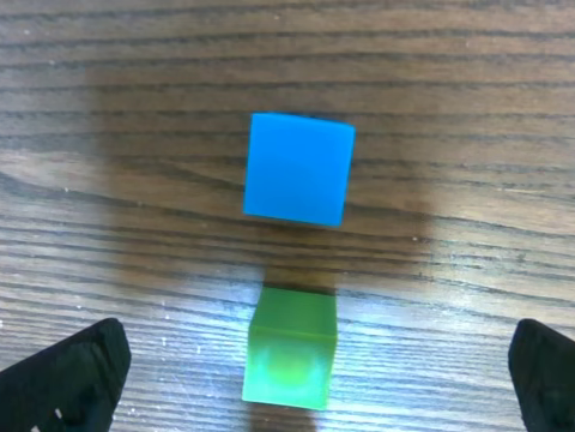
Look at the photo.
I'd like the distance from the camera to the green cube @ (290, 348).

Depth: 11.4 centimetres.

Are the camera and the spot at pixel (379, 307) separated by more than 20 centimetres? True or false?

False.

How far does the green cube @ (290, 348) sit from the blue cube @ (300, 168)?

It's about 5.2 centimetres.

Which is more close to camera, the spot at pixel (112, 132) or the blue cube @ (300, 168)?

The blue cube @ (300, 168) is nearer.

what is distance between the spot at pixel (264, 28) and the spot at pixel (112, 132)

Looks like 5.8 centimetres.

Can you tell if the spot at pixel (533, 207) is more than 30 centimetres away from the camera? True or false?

False.

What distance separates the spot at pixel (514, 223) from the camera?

About 12.5 centimetres from the camera.

